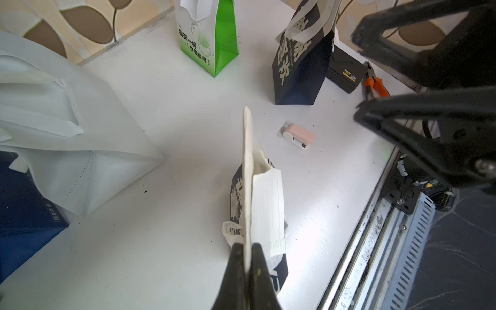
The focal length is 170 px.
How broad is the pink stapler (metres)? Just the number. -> 0.040
